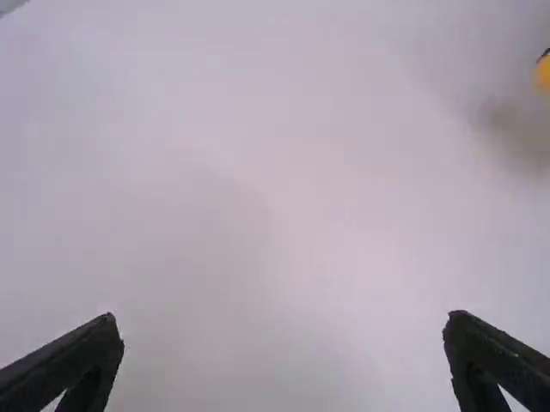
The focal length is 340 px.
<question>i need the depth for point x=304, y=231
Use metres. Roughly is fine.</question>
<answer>0.19 m</answer>
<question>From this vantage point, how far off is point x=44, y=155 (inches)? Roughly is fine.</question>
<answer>8 in</answer>
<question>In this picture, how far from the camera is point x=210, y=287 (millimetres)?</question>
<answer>180 mm</answer>
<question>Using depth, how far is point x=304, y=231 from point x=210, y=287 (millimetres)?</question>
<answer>61 mm</answer>
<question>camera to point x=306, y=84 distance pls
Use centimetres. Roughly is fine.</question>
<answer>23 cm</answer>
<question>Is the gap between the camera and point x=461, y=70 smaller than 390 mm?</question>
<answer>yep</answer>
